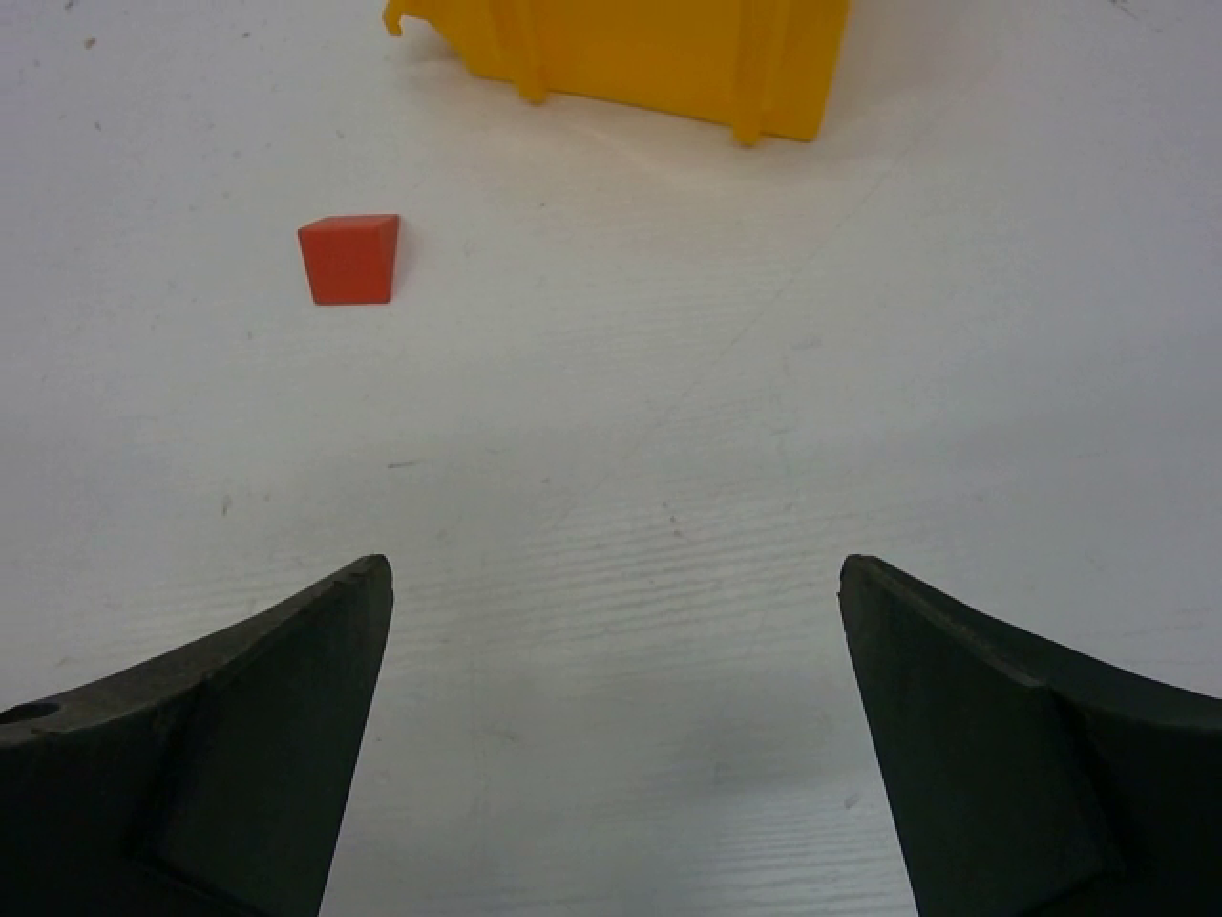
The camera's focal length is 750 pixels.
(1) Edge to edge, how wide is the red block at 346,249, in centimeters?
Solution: 3.2 cm
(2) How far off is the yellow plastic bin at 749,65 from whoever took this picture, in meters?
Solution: 0.255 m
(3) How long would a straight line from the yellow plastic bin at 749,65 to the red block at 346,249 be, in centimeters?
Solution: 15.6 cm
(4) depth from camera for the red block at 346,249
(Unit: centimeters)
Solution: 27.2 cm
